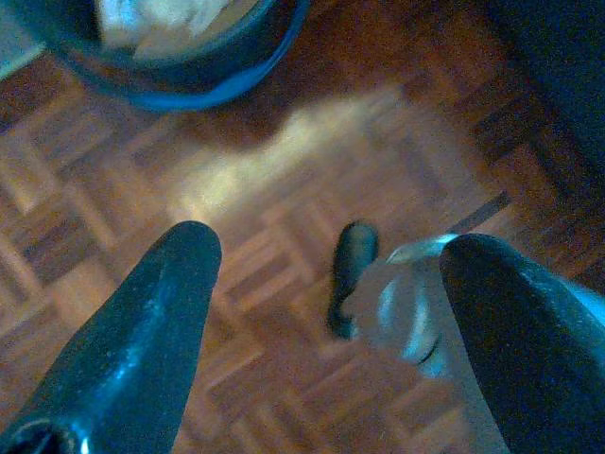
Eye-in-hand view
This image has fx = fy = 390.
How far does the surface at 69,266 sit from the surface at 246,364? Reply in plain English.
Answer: The surface at 246,364 and the surface at 69,266 are 35.4 centimeters apart.
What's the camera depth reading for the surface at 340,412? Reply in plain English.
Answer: The range from the camera to the surface at 340,412 is 64.4 centimeters.
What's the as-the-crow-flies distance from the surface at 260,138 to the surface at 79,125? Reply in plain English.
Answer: A string stretched from the surface at 260,138 to the surface at 79,125 would measure 31.2 centimeters.
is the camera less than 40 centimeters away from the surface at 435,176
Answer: no
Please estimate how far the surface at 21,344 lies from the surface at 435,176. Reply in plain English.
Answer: The distance of the surface at 21,344 from the surface at 435,176 is about 77.9 centimeters.
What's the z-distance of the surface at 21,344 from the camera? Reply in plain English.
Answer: The surface at 21,344 has a depth from the camera of 67.8 centimeters.
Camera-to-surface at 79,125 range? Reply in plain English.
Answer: From the lens, the surface at 79,125 is about 65.1 centimeters away.
